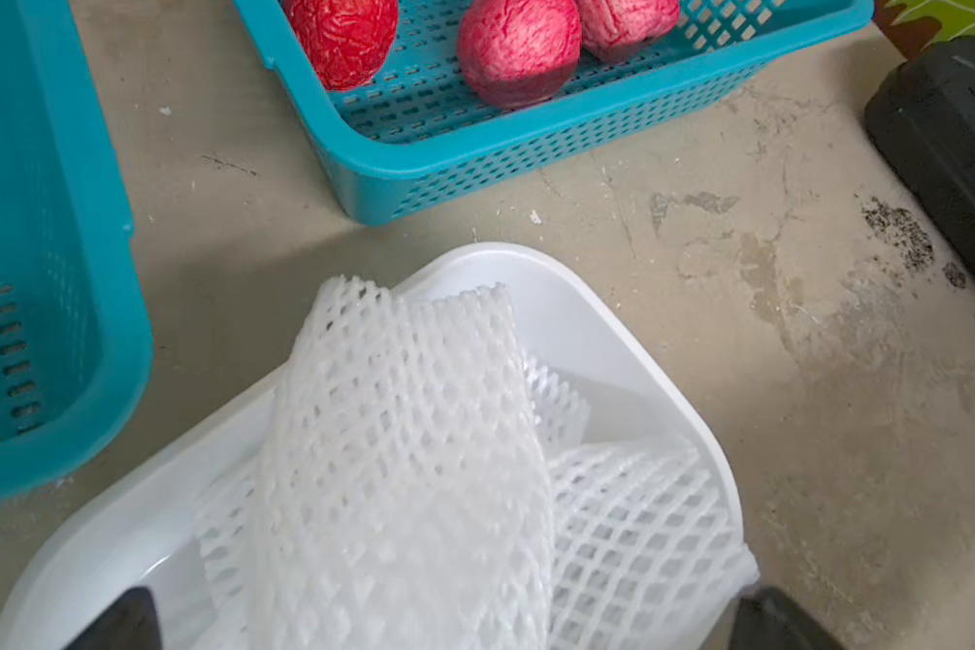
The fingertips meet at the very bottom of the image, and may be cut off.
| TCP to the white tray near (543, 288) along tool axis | 7.6 inches. |
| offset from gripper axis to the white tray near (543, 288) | Right: 1.6 inches / down: 2.2 inches. |
